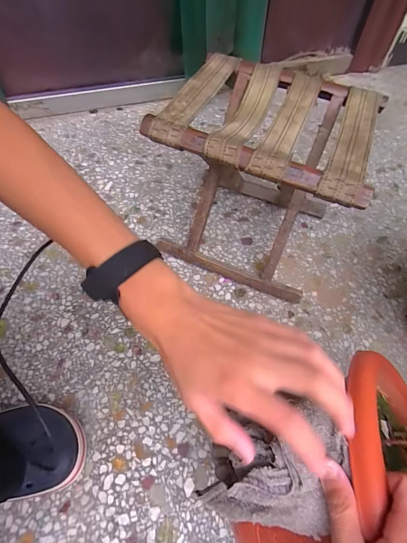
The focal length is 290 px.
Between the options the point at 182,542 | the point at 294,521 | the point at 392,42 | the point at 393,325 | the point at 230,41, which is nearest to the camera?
the point at 294,521

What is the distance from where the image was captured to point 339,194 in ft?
1.163

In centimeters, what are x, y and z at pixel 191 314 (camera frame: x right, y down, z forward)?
(-1.1, 3.7, 24.9)

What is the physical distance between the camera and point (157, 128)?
0.400 m

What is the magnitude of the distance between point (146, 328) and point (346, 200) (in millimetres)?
281

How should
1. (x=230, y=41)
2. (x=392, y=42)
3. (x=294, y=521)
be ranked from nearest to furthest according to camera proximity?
(x=294, y=521) → (x=230, y=41) → (x=392, y=42)

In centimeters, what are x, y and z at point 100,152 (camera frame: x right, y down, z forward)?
(-28.5, -33.0, 81.1)

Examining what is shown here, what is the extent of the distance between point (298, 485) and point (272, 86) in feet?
1.783

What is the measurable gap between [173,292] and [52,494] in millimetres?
383

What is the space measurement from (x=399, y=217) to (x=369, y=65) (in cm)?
66.0

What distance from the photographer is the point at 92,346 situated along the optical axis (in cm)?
52.6

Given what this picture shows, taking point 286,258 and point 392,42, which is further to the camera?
point 392,42

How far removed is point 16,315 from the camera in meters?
0.555

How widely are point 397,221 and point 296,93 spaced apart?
408mm

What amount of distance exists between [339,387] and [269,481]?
0.298 feet

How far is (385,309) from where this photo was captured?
57.0 cm

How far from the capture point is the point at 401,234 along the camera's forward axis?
26.18 inches

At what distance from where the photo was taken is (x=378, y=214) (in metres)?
0.698

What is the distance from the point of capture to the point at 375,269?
617 mm

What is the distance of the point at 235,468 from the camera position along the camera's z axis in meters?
0.257

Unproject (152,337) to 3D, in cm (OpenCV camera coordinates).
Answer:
(-4.3, 5.6, 24.7)

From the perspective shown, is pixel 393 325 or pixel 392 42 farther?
pixel 392 42

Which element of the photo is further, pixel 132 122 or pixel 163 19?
pixel 163 19
